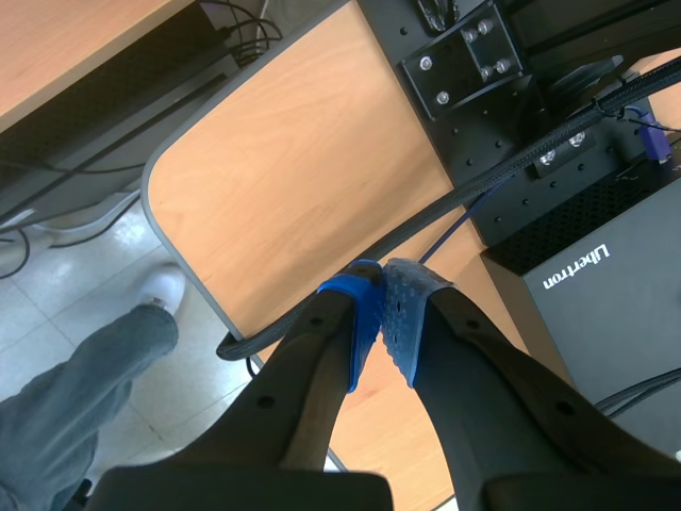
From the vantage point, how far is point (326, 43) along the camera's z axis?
1.087ft

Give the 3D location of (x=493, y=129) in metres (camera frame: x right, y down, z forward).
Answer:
(0.129, -0.117, 0.361)

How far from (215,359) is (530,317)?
932 millimetres

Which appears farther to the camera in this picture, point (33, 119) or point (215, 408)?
point (215, 408)

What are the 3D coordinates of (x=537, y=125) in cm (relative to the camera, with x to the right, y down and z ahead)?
(15.6, -11.2, 33.4)

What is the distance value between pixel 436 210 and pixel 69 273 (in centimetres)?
99.4

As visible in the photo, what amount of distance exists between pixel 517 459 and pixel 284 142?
31.9cm

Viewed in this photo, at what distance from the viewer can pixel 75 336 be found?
105.0 cm

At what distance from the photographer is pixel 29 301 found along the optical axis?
1011 millimetres

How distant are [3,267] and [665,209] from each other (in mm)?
1185

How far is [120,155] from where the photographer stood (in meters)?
0.59

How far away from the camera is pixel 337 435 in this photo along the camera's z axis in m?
0.43

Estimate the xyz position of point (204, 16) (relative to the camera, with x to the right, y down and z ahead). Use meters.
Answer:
(-0.153, -0.273, 0.457)

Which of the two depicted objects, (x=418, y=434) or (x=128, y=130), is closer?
(x=418, y=434)

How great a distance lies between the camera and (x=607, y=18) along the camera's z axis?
0.714 feet

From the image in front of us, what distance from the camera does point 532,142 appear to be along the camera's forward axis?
316 millimetres

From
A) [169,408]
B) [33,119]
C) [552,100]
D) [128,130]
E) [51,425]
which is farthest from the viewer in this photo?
[169,408]

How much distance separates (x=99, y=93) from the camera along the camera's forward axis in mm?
446

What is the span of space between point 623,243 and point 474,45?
0.638 ft

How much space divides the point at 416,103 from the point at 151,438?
1.18 meters

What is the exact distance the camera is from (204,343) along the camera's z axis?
110.0 centimetres

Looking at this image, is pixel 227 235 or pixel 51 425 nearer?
pixel 227 235

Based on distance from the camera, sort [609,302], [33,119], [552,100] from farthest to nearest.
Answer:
[33,119] > [609,302] > [552,100]
